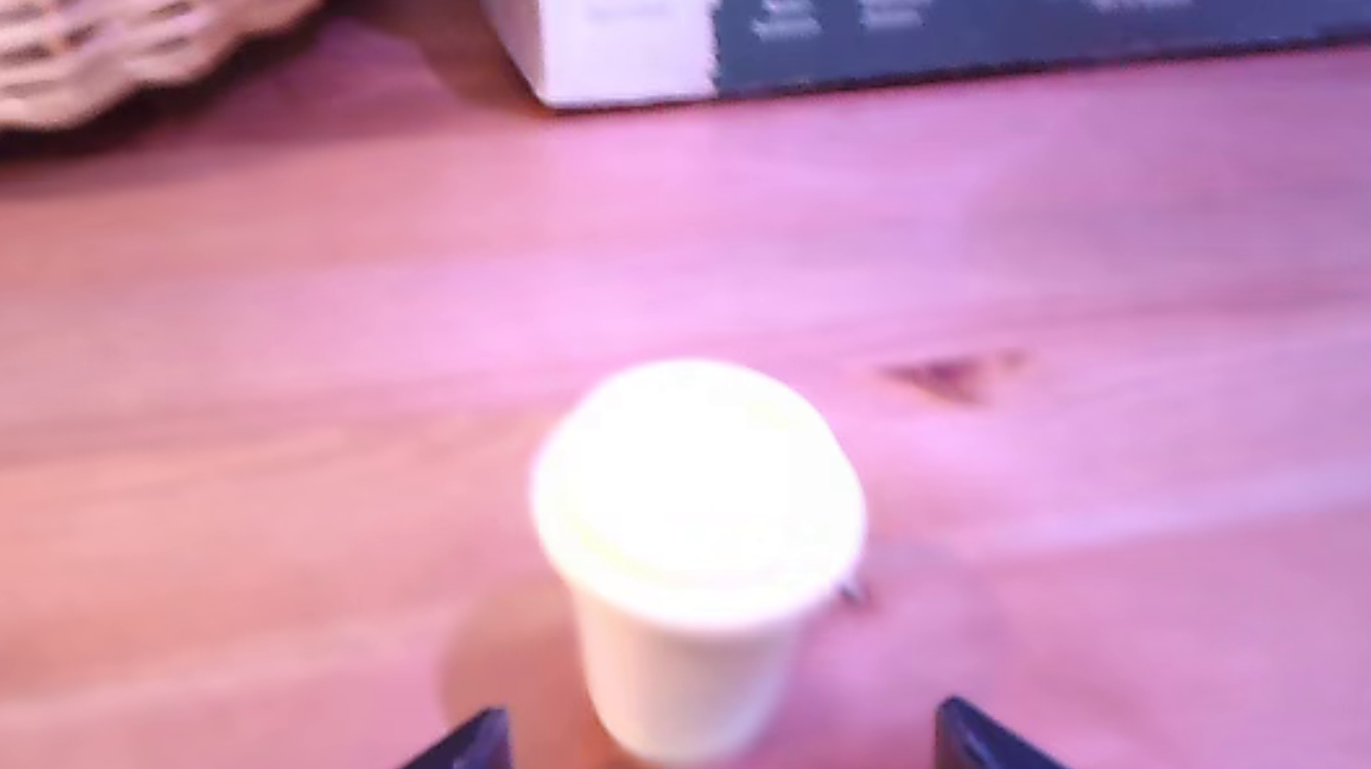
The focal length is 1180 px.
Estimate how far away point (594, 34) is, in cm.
26.8
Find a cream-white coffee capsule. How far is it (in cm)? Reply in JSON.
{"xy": [695, 537], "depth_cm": 12.7}
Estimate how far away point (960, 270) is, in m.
0.243
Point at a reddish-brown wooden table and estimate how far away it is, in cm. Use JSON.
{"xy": [1180, 368], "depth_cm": 22.1}
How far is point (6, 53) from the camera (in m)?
0.228
